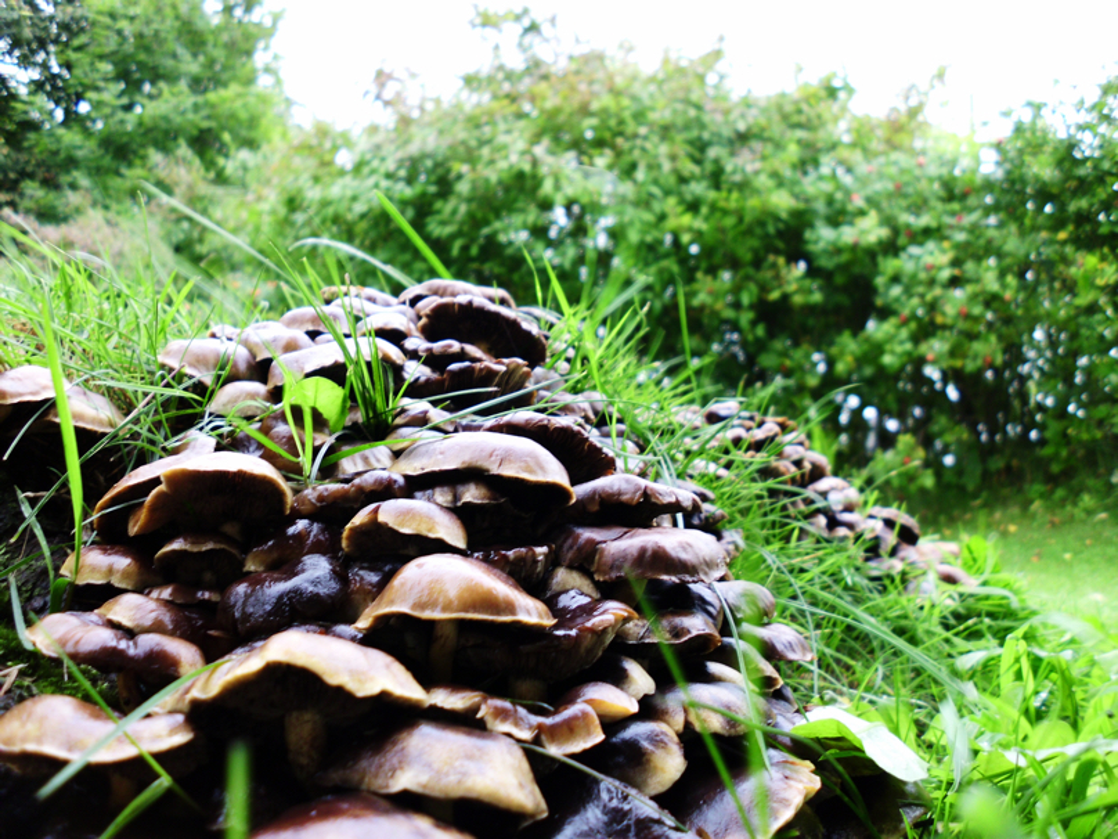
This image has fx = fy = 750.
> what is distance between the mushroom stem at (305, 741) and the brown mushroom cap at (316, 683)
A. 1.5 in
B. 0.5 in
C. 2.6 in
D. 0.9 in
D.
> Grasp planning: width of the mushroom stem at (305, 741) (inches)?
0.3 in
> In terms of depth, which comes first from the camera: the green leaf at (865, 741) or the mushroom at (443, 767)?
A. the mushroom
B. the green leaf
A.
